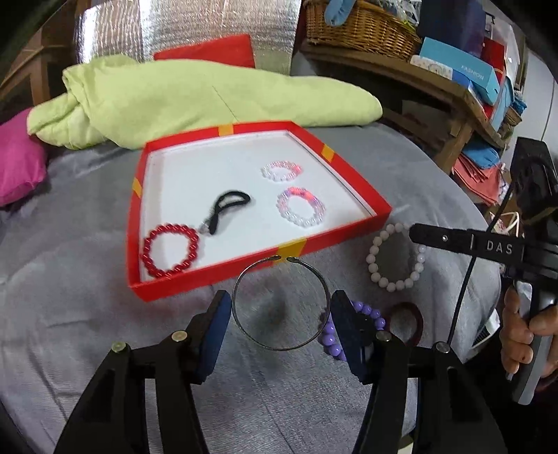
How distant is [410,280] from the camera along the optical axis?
7.30 inches

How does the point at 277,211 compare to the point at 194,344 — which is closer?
the point at 194,344

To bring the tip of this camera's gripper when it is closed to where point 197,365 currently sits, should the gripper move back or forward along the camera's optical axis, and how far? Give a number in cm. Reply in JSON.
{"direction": "back", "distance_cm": 6.5}

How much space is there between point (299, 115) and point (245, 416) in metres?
0.49

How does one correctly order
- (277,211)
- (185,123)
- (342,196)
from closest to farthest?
(277,211), (342,196), (185,123)

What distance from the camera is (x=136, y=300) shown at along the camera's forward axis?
15.2 centimetres

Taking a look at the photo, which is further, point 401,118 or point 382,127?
point 401,118

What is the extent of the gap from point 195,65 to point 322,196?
36.8 cm

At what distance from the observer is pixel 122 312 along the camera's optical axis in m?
0.14

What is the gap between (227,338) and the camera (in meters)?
0.15

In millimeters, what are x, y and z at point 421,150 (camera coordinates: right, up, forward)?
(427, 266, 497)

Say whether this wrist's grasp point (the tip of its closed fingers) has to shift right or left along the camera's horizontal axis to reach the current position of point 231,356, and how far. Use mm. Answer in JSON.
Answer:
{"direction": "left", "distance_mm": 35}

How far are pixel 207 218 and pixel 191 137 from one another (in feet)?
0.62

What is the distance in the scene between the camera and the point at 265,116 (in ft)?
1.26

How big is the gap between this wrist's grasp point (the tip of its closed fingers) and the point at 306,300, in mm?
51

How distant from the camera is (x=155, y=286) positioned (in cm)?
14.3

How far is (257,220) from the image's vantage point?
0.22 meters

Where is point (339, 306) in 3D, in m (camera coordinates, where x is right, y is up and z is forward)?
(0.032, -0.034, 0.105)

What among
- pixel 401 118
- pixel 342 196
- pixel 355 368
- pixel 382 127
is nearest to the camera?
pixel 355 368

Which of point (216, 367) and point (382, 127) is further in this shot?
point (382, 127)

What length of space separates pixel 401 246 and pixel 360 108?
40.7cm

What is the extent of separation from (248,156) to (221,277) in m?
0.20

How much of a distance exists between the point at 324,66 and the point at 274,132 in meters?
0.91

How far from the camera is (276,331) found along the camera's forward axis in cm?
15.4

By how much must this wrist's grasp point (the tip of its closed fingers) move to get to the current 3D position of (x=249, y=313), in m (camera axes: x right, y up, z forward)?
(-0.022, -0.023, 0.031)

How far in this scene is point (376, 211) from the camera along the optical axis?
23.7 cm

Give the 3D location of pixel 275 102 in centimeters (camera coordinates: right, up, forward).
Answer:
(-0.7, 28.0, 37.5)
